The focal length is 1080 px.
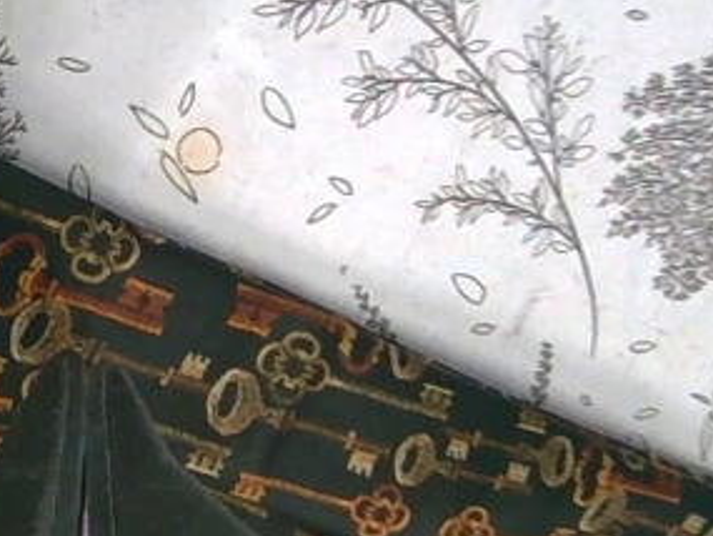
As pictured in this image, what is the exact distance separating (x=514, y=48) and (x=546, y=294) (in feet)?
0.154

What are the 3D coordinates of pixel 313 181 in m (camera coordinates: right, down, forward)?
(-0.008, -0.014, 0.177)

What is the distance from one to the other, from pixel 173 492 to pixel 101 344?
0.235 ft

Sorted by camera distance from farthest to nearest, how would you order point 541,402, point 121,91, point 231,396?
1. point 541,402
2. point 231,396
3. point 121,91

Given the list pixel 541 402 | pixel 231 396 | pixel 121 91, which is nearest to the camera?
pixel 121 91

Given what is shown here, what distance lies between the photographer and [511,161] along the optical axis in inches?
7.64

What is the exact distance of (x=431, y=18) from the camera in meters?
0.177

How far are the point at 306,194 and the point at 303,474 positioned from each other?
4.9cm

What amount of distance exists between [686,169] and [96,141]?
0.366 ft

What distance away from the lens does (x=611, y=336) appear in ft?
0.719

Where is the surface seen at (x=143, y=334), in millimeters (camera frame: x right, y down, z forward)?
(-33, 10, 167)

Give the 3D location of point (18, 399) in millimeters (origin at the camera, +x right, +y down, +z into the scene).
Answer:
(-52, 21, 161)

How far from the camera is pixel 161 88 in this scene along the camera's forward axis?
159mm

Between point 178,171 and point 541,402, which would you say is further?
point 541,402

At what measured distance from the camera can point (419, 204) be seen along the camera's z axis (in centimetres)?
18.8

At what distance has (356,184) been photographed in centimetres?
18.1

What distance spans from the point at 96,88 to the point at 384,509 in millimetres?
94

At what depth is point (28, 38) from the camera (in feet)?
0.481

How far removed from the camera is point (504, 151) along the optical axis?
0.193m

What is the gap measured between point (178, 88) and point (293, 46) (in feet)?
0.064

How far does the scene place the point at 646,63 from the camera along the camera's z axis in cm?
20.0

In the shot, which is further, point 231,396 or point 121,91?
point 231,396
